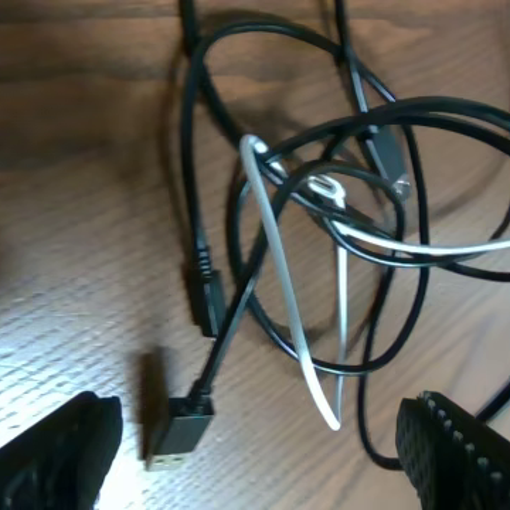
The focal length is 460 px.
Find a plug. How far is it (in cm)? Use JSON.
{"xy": [179, 432], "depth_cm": 14.8}
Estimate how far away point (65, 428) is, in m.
0.077
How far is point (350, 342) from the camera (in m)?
0.216
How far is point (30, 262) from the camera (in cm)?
12.5
